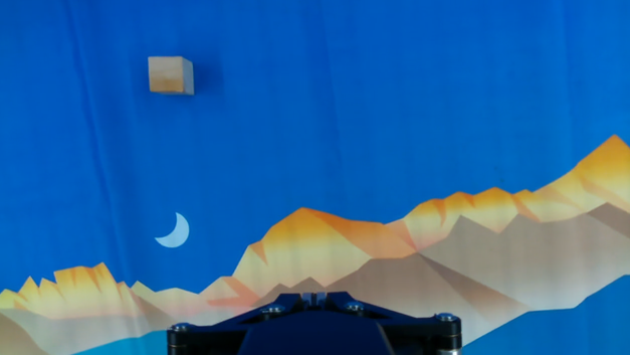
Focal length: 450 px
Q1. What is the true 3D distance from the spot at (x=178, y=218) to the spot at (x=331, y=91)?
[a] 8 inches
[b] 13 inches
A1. [a] 8 inches

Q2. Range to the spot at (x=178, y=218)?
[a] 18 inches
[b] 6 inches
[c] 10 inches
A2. [a] 18 inches

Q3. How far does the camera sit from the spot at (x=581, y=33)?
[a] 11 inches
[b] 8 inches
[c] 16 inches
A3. [c] 16 inches

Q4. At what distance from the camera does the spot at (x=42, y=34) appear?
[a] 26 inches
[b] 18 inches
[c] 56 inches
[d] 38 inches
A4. [b] 18 inches

